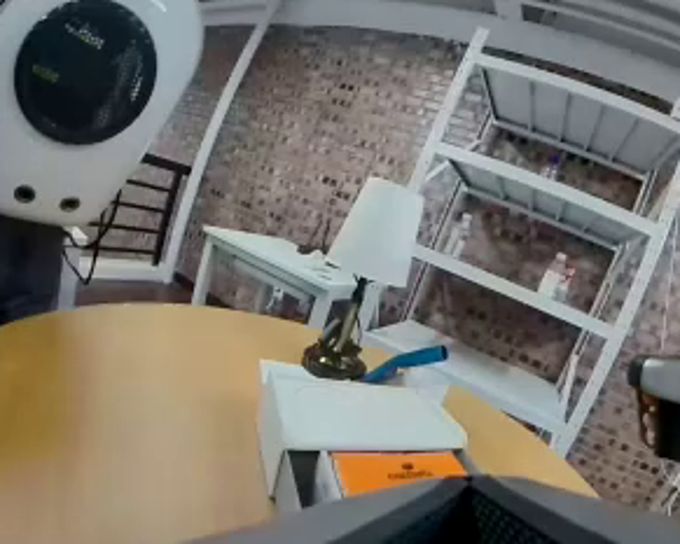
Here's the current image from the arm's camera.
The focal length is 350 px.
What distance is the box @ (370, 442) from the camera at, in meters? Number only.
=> 0.40
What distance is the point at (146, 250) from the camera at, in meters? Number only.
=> 3.33
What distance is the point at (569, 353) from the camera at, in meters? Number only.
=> 1.74
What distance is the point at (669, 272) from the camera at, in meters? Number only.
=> 1.41
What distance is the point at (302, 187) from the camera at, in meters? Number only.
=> 2.72
